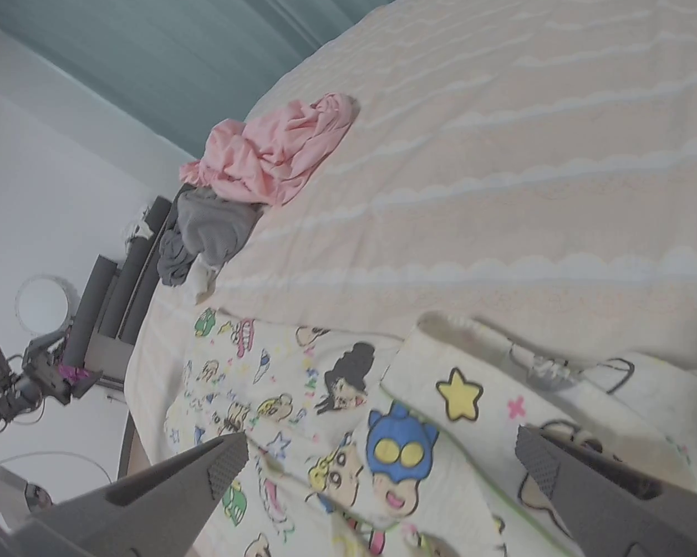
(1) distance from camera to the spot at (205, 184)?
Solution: 51.2 centimetres
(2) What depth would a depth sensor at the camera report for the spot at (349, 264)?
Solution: 26.5 centimetres
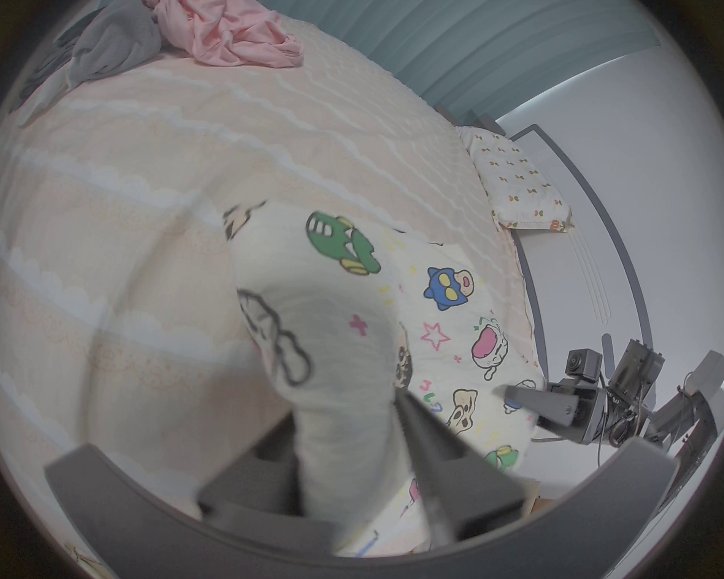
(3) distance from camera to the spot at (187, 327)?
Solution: 7.3 centimetres
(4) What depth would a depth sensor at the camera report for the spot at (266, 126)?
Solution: 14.2 centimetres
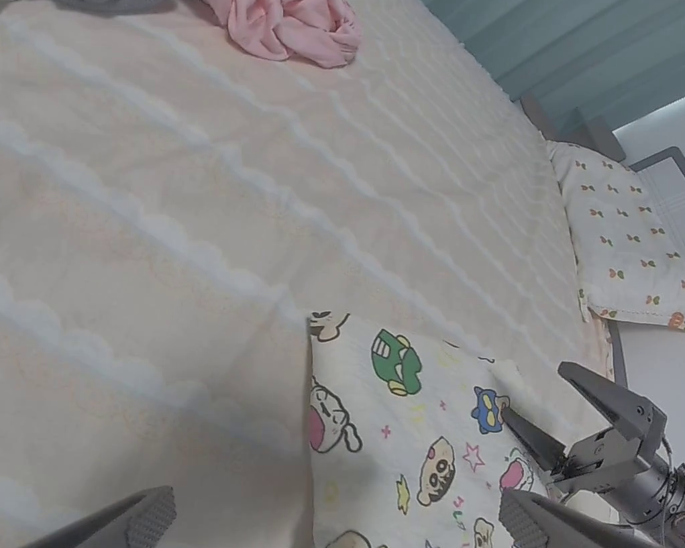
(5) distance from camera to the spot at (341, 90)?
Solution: 37.1 centimetres
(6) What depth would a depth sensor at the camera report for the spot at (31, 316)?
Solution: 12.6 centimetres
